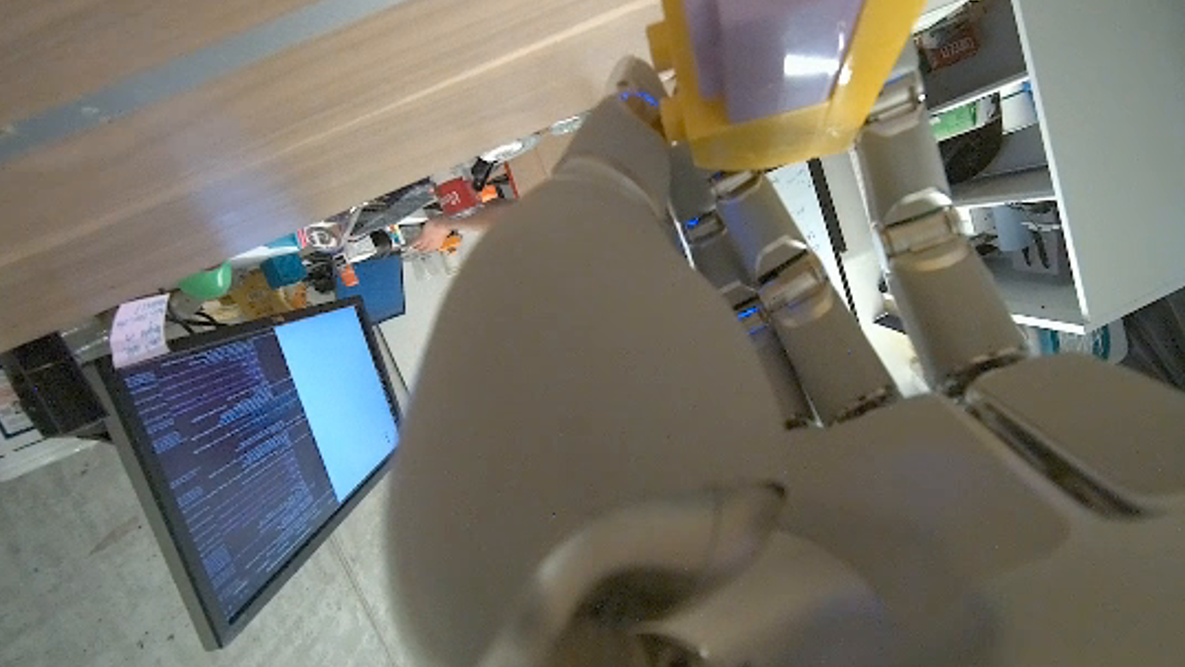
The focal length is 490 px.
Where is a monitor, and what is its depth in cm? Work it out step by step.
Pixel: (256, 450)
Opposite edges: (221, 331), (315, 547)
Size in the image = sqrt((315 - 221)**2 + (547 - 331)**2) = 236 px
Physical size ~ 36.4 cm
Depth = focal length * physical size / size in the image = 490 * 36.4 / 236 = 75.6 cm
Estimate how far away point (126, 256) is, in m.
0.333
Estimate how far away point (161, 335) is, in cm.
65.1
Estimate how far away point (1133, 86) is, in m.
1.194
